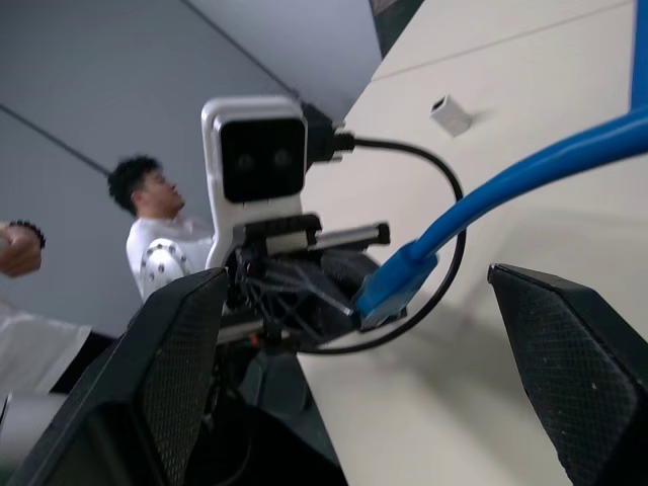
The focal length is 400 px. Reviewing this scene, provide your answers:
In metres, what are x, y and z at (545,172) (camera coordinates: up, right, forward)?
(0.012, 0.038, 0.068)

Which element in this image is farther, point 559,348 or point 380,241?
point 380,241

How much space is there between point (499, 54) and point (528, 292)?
15.20 inches

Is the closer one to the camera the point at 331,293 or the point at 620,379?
the point at 620,379

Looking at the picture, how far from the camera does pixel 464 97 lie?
39.8cm

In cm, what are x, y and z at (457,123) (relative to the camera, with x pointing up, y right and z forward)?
(11.0, 12.6, 36.6)

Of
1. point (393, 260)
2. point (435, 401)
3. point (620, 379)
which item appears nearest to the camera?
point (620, 379)

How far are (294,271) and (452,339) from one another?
0.459 feet

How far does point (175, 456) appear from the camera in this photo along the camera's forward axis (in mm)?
69

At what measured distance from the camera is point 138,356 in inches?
2.41

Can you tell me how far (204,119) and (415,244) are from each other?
11.3 cm

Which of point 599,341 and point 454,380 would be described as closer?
point 599,341

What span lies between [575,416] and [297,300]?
10.4cm

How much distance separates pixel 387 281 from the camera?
0.355 feet

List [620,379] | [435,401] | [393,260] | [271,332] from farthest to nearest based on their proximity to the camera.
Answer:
[435,401] → [271,332] → [393,260] → [620,379]

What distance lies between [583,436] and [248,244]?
137 mm

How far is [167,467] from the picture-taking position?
0.213 feet

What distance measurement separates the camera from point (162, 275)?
10.17 inches

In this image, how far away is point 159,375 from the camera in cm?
6.2

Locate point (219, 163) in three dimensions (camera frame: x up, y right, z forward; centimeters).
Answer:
(3.4, -4.3, 17.4)

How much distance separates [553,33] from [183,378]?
400 millimetres

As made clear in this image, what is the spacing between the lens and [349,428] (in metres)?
0.278

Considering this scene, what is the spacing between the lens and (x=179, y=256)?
25.1 centimetres
